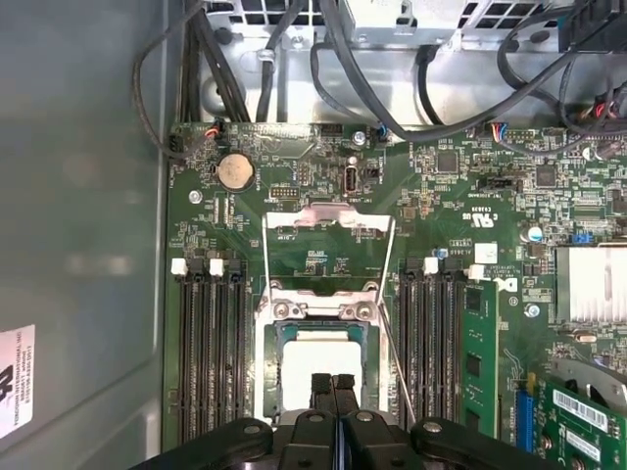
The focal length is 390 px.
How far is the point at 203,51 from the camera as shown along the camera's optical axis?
9.39 inches

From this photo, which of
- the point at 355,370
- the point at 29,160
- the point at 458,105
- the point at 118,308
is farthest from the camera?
the point at 458,105

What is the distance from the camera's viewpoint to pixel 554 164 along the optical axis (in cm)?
22.6

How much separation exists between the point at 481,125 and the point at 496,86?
4.0cm

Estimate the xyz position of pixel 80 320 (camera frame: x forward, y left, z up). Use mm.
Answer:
(146, 87, -31)

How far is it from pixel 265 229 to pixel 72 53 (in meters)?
0.119

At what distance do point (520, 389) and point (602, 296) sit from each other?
0.226 feet

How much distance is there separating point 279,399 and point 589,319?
17.7 centimetres

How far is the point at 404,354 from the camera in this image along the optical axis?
219 millimetres

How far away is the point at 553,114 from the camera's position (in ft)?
0.790

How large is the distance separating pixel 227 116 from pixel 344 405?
18.7 centimetres

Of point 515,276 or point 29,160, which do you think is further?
point 515,276

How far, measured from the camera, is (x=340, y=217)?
0.224 meters

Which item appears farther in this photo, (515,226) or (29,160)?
(515,226)

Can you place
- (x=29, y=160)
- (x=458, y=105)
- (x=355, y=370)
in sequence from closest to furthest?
(x=29, y=160) → (x=355, y=370) → (x=458, y=105)

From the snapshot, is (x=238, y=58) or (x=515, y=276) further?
(x=238, y=58)

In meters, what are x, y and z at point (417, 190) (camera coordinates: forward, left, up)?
(0.226, -0.062, 0.028)

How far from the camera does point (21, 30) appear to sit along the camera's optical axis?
0.352 feet

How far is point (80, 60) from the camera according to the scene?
0.461 feet

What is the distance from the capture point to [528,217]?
225 mm

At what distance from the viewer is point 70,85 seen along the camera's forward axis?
0.134 metres

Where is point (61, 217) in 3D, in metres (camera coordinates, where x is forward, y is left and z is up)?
(0.131, 0.085, 0.007)

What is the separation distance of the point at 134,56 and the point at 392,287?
179 mm
